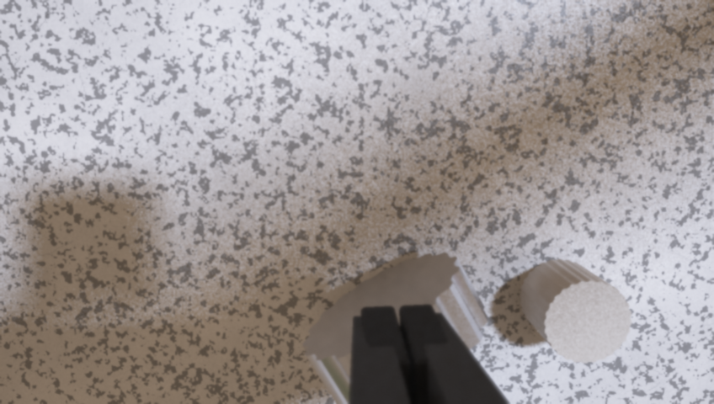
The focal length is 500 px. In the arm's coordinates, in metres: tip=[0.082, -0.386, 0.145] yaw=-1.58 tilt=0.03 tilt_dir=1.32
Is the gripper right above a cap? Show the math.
Cap: pixel (575, 310)
Spot straight below the gripper: (384, 268)
Offset right in the image ≈ 0.052 m
Offset up in the image ≈ -0.007 m
Image right, in the arm's axes = (cos(yaw), sin(yaw)) = (cos(-1.58), sin(-1.58)) = (-0.009, -1.000)
Image up, in the arm's axes = (-sin(yaw), cos(yaw)) = (1.000, -0.009)
Move = offset right × image right + offset up × image up = 0.052 × (-0.009, -1.000) + (-0.007) × (1.000, -0.009) = (-0.007, -0.052) m
Goal = tip + move = (0.082, -0.386) + (-0.007, -0.052) = (0.075, -0.438) m
Distance to move = √((-0.007)² + (-0.052)²) = 0.052 m
Lined up (within 0.02 m)? 0.052 ≥ 0.02, so no
